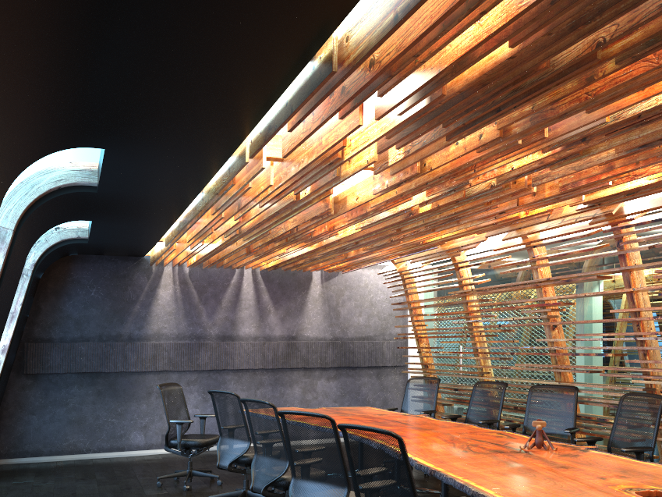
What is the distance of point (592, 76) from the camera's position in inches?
135

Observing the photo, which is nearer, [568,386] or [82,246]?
[568,386]

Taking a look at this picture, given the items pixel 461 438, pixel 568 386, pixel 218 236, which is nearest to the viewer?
pixel 461 438

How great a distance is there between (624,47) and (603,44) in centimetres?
13

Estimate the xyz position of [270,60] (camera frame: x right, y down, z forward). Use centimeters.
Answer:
(-32, -99, 352)

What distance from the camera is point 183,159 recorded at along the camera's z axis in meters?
5.30

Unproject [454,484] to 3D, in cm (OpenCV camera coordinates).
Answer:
(75, 141, 432)

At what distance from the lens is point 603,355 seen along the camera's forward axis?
6.91 meters

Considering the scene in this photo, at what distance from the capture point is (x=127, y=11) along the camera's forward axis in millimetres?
3008

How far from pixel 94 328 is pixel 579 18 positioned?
9560mm

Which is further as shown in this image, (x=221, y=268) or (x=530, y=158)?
(x=221, y=268)

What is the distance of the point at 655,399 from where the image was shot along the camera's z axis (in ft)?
19.8

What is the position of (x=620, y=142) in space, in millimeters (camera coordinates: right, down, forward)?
(1922, -701, 4450)

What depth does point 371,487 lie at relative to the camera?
4.01 meters

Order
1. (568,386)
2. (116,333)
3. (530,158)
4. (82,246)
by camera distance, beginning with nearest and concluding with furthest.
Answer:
(530,158), (568,386), (82,246), (116,333)

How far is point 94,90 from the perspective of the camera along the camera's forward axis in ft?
12.8

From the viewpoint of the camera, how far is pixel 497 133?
14.2 feet

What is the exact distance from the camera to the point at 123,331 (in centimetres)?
1098

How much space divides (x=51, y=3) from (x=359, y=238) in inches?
233

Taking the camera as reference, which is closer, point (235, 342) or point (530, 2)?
point (530, 2)

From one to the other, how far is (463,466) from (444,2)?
3.30 m

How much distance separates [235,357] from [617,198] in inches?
282

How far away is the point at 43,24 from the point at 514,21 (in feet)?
6.79
